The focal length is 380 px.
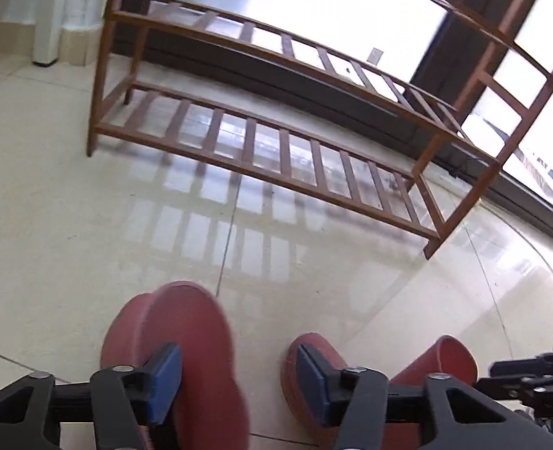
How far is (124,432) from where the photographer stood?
2.50 inches

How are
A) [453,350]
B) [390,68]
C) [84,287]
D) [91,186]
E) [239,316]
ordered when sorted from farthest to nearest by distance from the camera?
[390,68] → [91,186] → [239,316] → [84,287] → [453,350]

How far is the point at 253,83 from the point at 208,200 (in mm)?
505

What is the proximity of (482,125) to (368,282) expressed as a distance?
2.600 ft

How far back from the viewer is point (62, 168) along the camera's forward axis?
0.551 m

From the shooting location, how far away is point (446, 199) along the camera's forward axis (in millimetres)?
1033

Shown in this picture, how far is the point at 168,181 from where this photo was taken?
0.621 meters

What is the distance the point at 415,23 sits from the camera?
0.890 metres

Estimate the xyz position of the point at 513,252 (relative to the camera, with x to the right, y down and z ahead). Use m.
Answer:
(0.710, 0.065, 0.995)

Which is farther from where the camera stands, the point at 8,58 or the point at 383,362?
the point at 8,58

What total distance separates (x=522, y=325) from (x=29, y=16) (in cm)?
142.0

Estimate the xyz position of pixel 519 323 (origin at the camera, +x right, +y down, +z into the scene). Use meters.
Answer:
(0.571, 0.211, 0.746)

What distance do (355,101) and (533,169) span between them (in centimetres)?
73.4

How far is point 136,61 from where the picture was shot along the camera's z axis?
2.309ft

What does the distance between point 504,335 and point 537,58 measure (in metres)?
0.812

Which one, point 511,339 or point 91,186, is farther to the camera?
point 511,339

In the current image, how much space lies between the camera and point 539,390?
0.196 meters

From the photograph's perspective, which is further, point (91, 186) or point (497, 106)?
point (497, 106)

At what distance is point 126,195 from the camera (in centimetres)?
56.1

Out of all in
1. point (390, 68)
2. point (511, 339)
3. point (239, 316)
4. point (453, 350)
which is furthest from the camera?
point (390, 68)

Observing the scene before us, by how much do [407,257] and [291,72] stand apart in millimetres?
567

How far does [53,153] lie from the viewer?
0.566 m

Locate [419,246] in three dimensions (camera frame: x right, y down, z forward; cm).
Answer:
(30.6, 4.0, 78.3)
